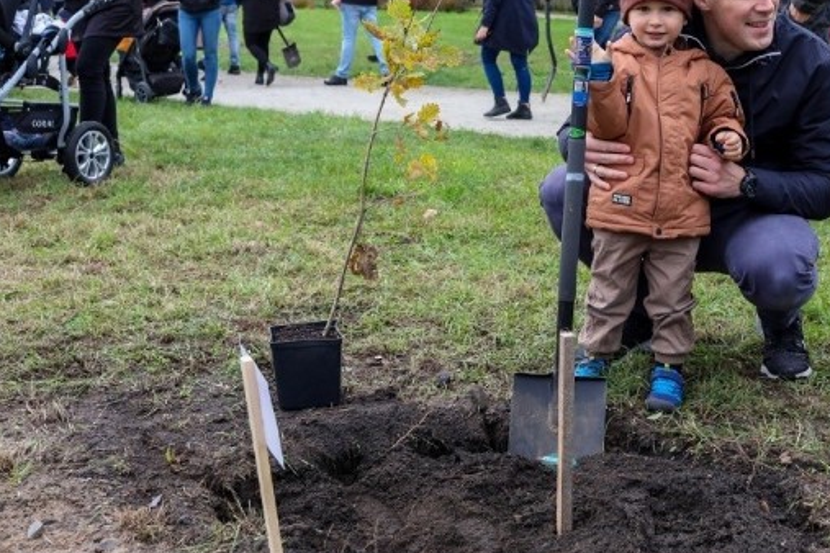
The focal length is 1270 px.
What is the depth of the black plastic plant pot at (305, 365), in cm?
377.1
